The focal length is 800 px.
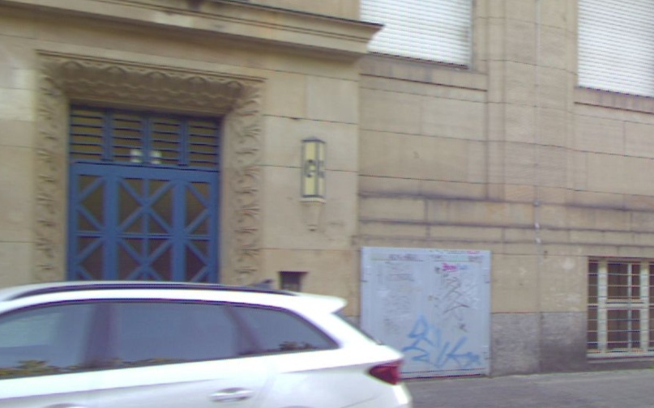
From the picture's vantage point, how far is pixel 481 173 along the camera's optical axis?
10.5 m

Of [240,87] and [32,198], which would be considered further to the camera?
[240,87]

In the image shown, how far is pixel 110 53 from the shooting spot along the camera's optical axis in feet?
28.8

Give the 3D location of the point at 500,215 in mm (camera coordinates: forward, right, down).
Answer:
(10444, 2322, 149)

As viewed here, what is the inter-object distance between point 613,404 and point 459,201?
318cm

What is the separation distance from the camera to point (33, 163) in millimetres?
8475

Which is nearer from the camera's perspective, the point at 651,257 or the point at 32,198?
the point at 32,198

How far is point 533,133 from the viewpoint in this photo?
1070 cm

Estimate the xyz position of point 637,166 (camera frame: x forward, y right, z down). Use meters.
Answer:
(11.56, 4.66, -0.56)

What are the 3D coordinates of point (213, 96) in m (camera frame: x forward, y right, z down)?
(9.46, -1.26, -1.16)

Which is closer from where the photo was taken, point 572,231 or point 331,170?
point 331,170

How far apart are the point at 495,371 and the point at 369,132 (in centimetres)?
337

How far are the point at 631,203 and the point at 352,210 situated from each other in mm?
4533

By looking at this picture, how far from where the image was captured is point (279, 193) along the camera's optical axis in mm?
9255

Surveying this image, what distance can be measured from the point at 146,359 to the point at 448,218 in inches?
239

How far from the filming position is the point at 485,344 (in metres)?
10.2

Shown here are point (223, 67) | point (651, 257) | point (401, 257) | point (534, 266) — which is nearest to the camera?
point (223, 67)

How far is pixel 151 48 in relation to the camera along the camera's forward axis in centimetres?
893

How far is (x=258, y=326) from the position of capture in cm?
495

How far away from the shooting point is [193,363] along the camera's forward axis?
4.73m

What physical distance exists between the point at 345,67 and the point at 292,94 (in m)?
0.76

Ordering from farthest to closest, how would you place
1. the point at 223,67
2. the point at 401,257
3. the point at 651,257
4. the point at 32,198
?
the point at 651,257
the point at 401,257
the point at 223,67
the point at 32,198

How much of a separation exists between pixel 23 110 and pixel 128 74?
1.13 metres
